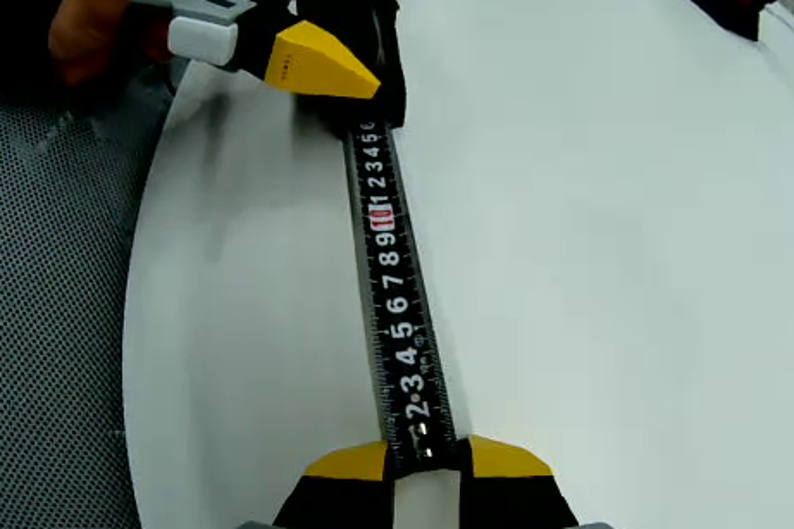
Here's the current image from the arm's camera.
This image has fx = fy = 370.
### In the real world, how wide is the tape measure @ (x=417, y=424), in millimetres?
21 mm

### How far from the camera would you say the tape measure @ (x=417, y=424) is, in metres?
I'd say 0.105 m.

